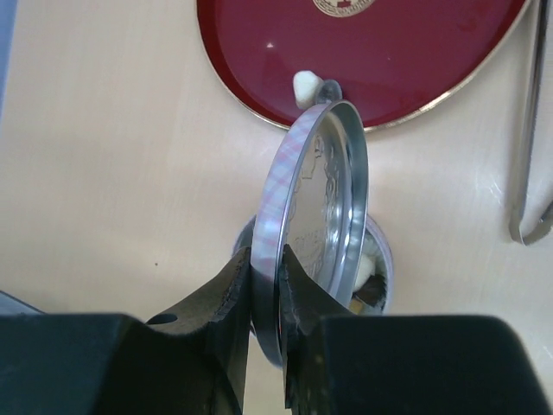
Check: pixel (254,94) nearer than 10 inches to camera? Reply YES or NO.
Answer:
NO
depth check: pixel (342,98) beyond pixel (154,120)? Reply YES or NO.
Answer:
NO
What's the distance to pixel (258,308) from the camera position in inches?
Answer:
4.8 inches
Please tell me the depth of pixel (120,291) as seen from the camera. Answer in inches.
Answer:
16.3 inches
Give the range difference of pixel (182,81) relative to pixel (531,217). Answer in inches.
Answer:
4.3 inches
Now find how far pixel (182,81) is from pixel (120,291). Answer in inches.
Answer:
10.2 inches
